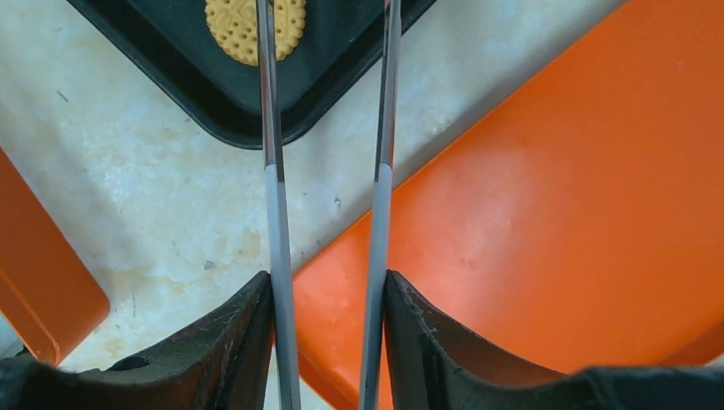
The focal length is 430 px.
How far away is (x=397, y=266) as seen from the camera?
25.3 centimetres

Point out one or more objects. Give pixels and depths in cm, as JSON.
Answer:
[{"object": "orange cookie", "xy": [230, 19], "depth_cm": 20.7}]

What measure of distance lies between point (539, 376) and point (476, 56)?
19.6 cm

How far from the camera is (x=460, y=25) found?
225 mm

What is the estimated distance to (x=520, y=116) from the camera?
0.235 metres

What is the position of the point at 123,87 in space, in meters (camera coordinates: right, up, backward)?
(-0.126, 0.062, -0.222)

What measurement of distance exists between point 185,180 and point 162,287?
68 mm

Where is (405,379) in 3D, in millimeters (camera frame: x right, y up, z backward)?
(9, -38, -92)

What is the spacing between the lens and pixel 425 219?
247mm

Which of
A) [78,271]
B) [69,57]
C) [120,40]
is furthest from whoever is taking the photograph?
[78,271]

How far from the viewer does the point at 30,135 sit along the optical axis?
8.88 inches

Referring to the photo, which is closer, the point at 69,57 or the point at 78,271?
the point at 69,57

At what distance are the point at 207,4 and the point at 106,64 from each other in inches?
2.55

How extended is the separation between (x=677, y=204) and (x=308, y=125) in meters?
0.215

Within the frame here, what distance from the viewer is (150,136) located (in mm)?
229

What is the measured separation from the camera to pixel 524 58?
230 mm

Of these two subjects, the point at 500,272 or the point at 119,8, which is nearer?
the point at 119,8

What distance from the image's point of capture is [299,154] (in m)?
0.236
